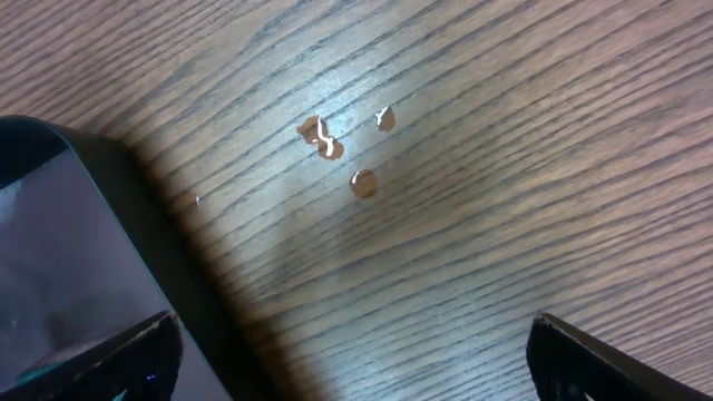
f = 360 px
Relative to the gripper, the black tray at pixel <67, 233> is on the left.
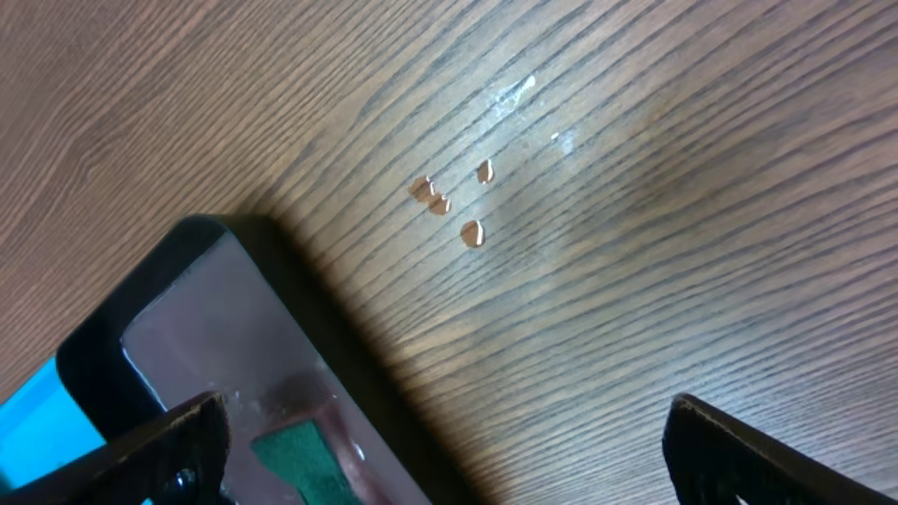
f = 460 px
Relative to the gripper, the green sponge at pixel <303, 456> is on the left.
